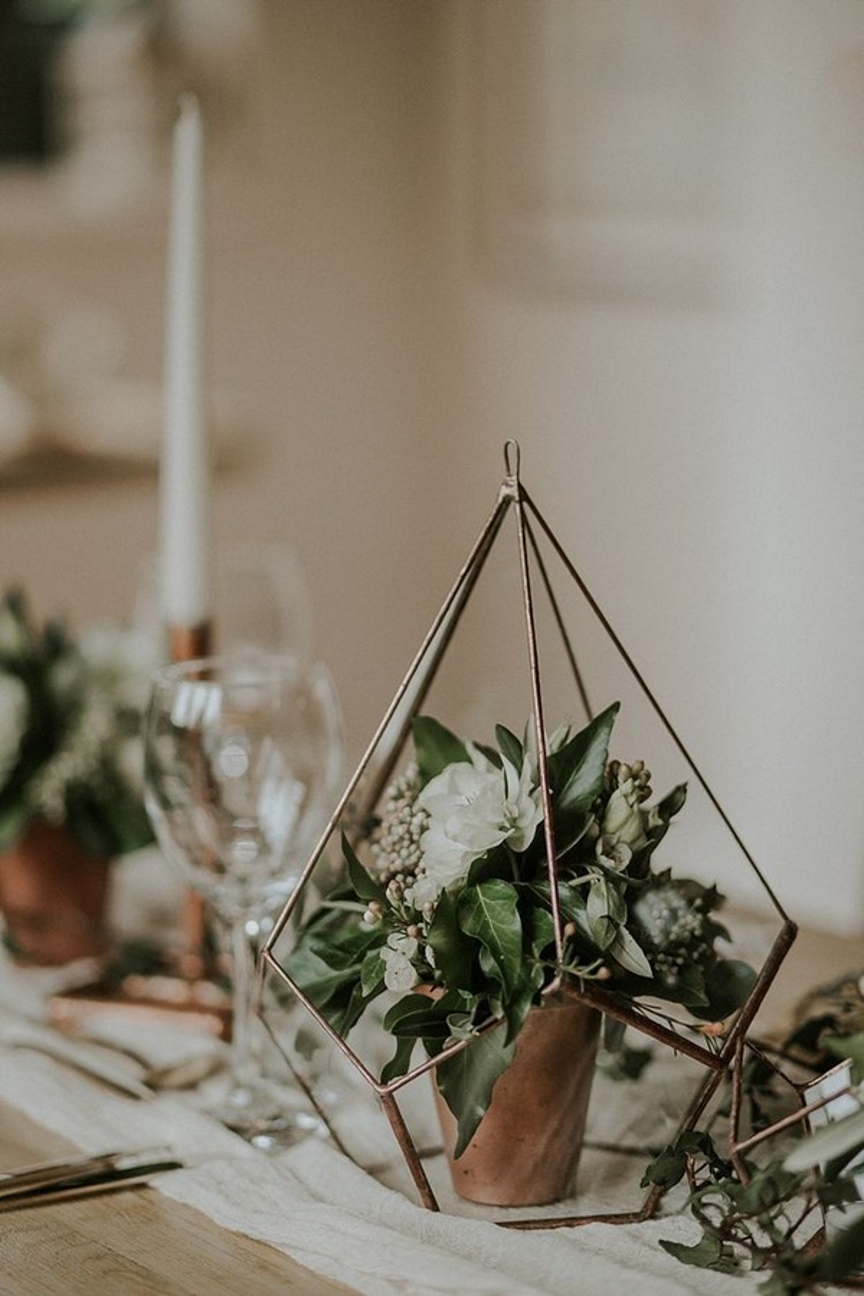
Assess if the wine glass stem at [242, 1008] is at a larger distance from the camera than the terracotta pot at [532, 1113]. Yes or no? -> yes
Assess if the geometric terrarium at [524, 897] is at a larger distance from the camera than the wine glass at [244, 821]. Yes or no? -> no
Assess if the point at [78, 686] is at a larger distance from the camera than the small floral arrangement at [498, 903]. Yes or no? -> yes
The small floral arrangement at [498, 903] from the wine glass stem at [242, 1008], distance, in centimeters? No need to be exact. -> 21 centimeters
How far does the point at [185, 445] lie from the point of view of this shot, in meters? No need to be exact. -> 1.06 meters
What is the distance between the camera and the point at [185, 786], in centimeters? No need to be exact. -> 96 centimeters
